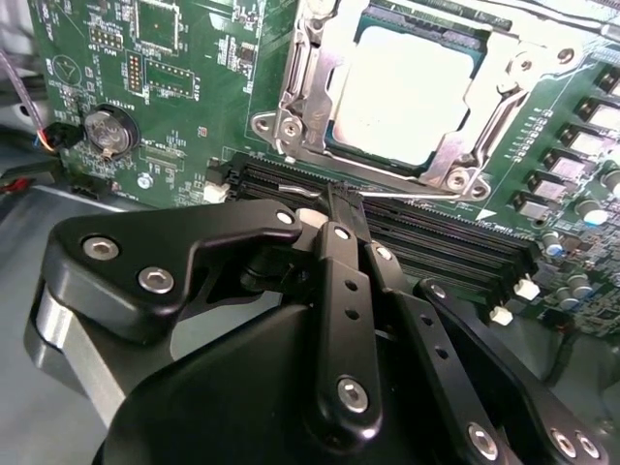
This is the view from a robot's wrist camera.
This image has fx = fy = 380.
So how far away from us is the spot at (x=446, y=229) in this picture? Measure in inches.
Roughly 6.8 inches

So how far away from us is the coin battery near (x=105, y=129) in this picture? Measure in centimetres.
Roughly 16.5 centimetres

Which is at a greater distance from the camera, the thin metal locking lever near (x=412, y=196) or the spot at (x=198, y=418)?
The thin metal locking lever near (x=412, y=196)

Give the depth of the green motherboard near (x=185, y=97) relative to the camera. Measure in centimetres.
Roughly 15.6 centimetres

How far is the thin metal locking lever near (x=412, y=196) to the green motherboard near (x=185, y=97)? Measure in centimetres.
Roughly 10.4 centimetres

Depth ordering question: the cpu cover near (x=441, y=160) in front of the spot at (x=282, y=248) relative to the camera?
No

